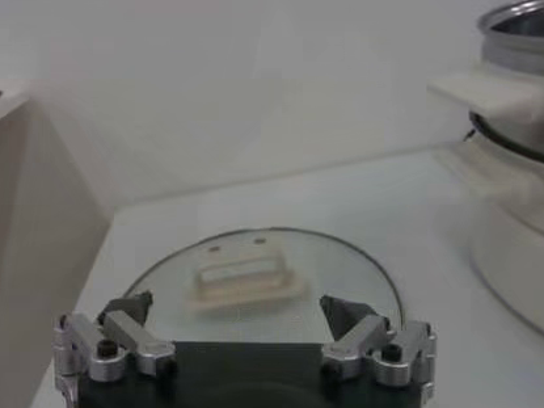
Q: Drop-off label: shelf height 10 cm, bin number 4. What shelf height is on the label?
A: The label gives a shelf height of 10 cm.
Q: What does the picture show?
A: A robot gripper faces a round glass lid with a pale handle on a white surface, with a white and silver appliance or pot at the right.
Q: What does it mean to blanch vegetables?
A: Boil briefly, then cool in ice water.
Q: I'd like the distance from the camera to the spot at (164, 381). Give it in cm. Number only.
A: 14.0
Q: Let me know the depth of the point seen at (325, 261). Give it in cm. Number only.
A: 46.2
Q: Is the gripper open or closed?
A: It is open.
